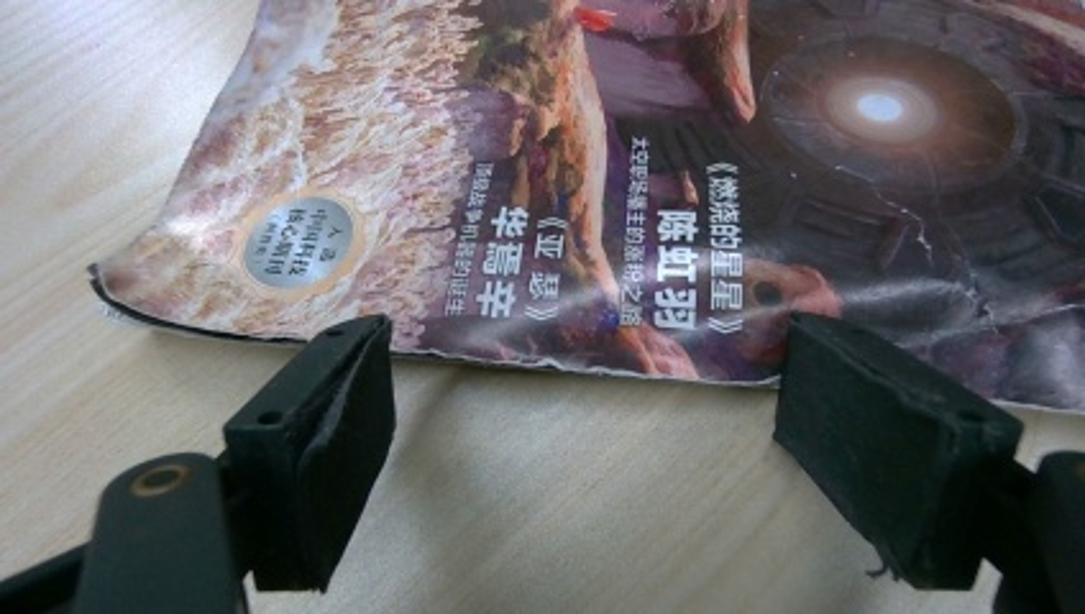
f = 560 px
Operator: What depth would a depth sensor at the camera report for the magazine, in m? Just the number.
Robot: 0.119
